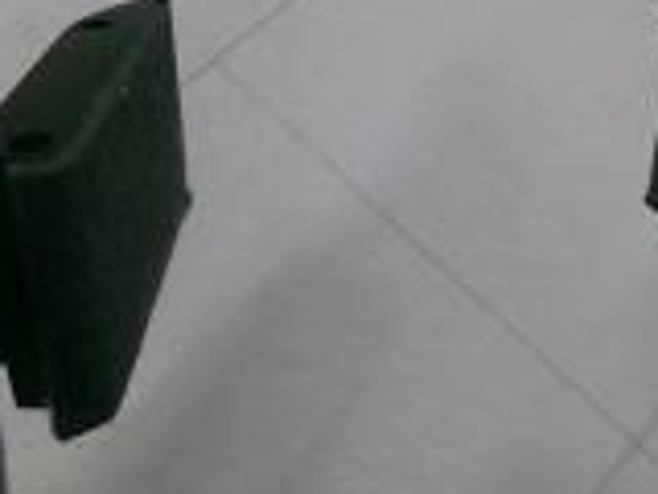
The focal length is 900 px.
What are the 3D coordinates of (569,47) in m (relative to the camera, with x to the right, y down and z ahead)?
(0.044, -0.036, 0.158)

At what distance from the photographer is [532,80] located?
0.511 ft

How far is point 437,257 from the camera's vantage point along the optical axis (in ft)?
0.469

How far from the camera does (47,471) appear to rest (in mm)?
130

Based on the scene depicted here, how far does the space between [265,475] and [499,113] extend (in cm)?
7.1

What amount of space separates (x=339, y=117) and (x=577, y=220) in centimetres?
4.4

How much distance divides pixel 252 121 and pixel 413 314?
0.141ft

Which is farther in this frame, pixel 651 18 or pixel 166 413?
pixel 651 18

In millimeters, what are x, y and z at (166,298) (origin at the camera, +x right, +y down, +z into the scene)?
(-25, 8, 140)

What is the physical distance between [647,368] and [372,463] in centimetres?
4.4

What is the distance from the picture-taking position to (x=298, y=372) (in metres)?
0.136

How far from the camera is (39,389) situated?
8.8cm

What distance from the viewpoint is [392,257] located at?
0.469 ft

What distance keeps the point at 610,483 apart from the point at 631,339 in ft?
0.072

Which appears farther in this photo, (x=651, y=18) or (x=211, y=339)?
(x=651, y=18)

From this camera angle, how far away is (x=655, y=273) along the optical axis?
0.142m

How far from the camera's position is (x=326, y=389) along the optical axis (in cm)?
13.5

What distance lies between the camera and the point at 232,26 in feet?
0.523

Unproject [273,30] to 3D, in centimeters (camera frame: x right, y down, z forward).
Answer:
(-1.0, -3.9, 15.9)
